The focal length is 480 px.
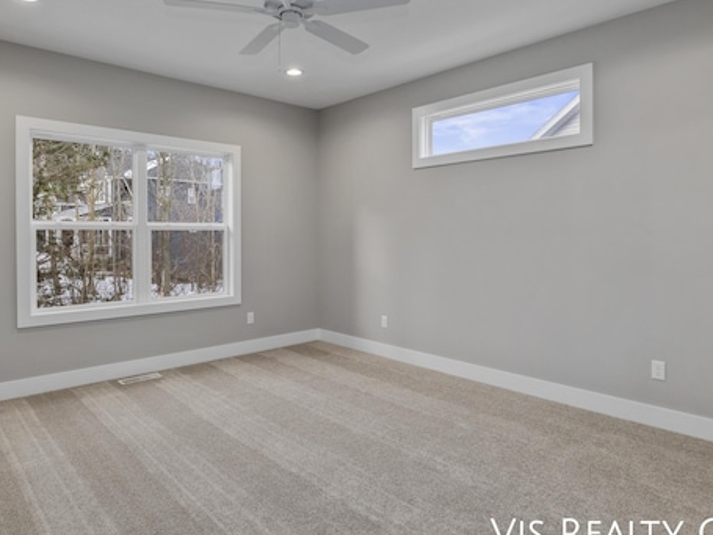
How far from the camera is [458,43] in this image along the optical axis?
12.1 feet

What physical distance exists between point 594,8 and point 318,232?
3.53 m

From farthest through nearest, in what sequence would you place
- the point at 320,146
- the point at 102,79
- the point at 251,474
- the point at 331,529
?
the point at 320,146 > the point at 102,79 > the point at 251,474 > the point at 331,529

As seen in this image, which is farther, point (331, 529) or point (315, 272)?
point (315, 272)

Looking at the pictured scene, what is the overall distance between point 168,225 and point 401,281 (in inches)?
93.1

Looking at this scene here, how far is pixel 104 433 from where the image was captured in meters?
3.08

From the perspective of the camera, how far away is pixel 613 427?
3253mm

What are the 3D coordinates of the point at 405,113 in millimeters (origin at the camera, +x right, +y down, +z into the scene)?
(480, -1535, 4674)

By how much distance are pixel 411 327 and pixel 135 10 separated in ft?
11.5

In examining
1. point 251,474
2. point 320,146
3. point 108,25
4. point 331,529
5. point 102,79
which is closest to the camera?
point 331,529

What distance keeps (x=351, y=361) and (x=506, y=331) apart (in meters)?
1.56

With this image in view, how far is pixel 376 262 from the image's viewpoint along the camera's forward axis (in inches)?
199

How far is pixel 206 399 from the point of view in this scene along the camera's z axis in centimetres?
371

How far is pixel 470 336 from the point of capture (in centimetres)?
428

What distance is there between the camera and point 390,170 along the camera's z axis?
4859 mm

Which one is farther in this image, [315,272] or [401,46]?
[315,272]

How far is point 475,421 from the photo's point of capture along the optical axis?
11.0ft

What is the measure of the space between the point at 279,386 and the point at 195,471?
1420mm

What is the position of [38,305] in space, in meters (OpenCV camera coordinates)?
(-2.62, 0.30, 3.86)

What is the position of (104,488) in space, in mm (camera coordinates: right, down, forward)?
(-1282, 1115, 2438)

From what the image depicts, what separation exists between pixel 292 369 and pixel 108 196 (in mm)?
2305

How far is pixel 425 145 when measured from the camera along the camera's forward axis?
4.55 meters

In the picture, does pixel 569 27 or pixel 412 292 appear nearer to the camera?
pixel 569 27
